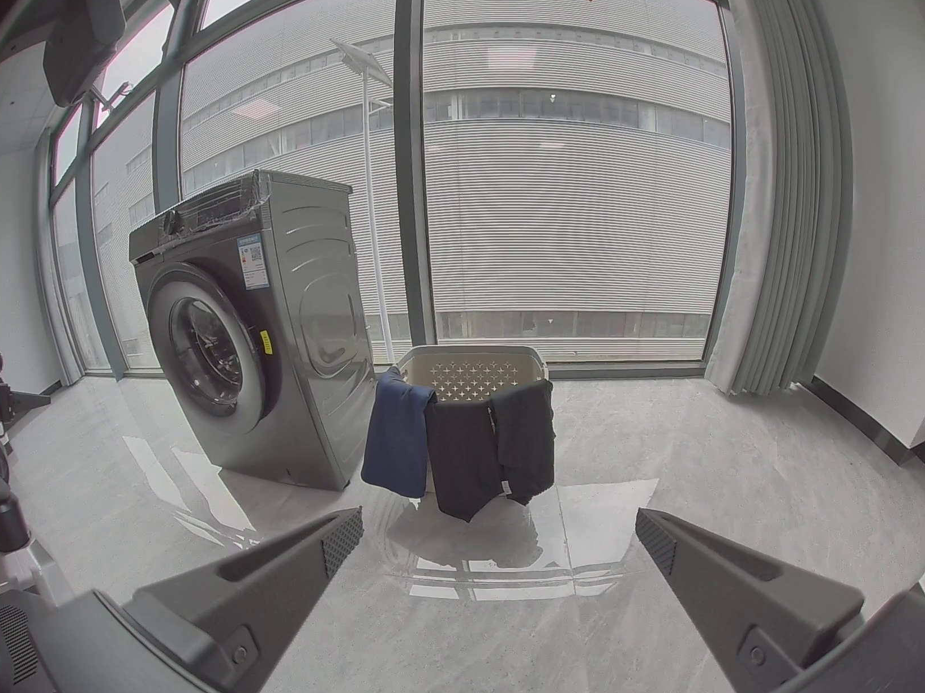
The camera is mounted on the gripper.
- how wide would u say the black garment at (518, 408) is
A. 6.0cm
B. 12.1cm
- B.
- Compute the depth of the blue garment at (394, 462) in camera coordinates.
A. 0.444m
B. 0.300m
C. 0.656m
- C.
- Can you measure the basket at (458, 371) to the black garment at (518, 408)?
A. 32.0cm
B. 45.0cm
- A.
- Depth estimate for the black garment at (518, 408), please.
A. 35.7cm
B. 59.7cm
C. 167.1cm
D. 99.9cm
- B.
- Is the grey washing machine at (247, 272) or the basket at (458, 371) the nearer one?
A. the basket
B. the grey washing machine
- B.
